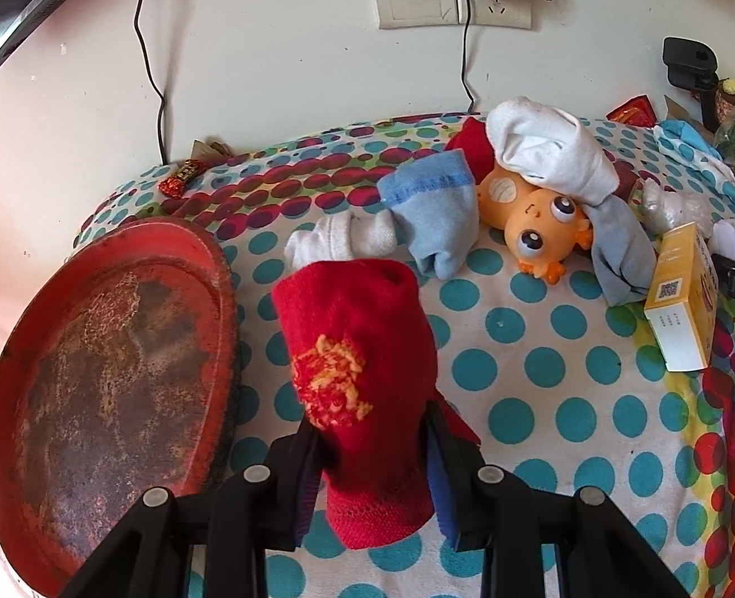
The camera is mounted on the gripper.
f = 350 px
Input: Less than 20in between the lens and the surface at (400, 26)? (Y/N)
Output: Y
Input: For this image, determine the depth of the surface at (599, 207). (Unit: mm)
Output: Around 176mm.
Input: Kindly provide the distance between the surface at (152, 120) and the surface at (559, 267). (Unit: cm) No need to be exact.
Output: Around 45cm, point to point.
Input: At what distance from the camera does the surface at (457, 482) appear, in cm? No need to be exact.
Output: I'd estimate 7cm.
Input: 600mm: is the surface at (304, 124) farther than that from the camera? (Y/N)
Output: N
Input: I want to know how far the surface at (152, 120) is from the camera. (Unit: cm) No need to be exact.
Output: That's 32cm.
